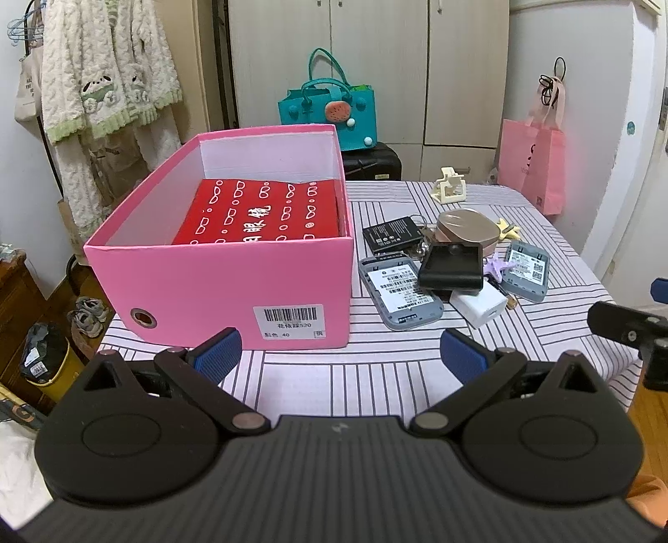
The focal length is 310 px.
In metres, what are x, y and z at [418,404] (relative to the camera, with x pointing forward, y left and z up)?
(0.207, -0.060, -0.108)

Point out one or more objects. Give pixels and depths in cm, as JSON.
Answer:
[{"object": "striped table", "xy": [375, 376], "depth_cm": 23.0}, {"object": "black case", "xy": [452, 267], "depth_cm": 28.1}, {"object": "pink box", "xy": [217, 287], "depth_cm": 20.0}, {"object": "red box", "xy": [262, 213], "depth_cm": 38.9}, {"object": "white charger", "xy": [479, 302], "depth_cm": 26.1}]

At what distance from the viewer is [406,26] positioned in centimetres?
86.9

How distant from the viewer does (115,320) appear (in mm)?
265

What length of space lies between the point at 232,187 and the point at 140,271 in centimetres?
25.9

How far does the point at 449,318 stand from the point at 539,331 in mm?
98

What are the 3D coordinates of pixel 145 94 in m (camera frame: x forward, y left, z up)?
(0.863, 0.697, 0.593)

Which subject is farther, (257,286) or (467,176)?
(467,176)

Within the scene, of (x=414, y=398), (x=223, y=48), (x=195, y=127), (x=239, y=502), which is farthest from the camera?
(x=195, y=127)

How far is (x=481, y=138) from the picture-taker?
1137 millimetres

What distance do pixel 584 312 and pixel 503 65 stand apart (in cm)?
113.5

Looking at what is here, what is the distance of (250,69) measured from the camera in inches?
36.95

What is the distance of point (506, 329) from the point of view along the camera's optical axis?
261mm

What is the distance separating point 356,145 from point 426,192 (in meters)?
0.565

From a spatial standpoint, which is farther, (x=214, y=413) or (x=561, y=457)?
(x=214, y=413)

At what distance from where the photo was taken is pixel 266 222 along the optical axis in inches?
14.60

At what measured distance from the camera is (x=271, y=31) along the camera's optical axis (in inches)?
33.86

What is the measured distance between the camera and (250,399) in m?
0.210
